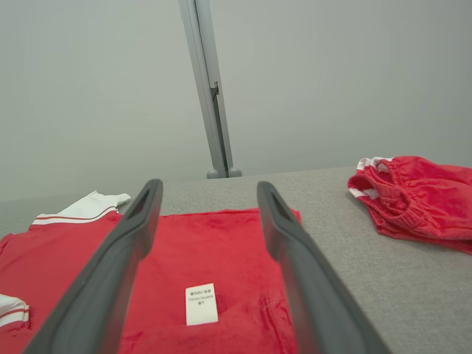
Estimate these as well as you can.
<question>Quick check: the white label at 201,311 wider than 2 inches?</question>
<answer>no</answer>
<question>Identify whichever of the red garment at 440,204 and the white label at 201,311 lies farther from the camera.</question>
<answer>red garment</answer>
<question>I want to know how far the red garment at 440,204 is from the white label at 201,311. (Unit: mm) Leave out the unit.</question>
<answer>272</answer>
